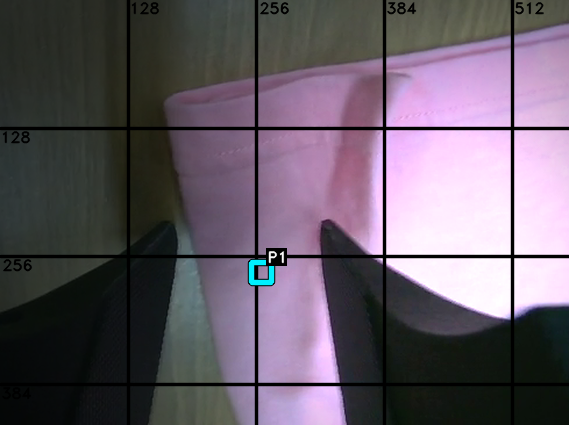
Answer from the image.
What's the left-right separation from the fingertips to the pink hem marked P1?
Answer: 0.2 in right
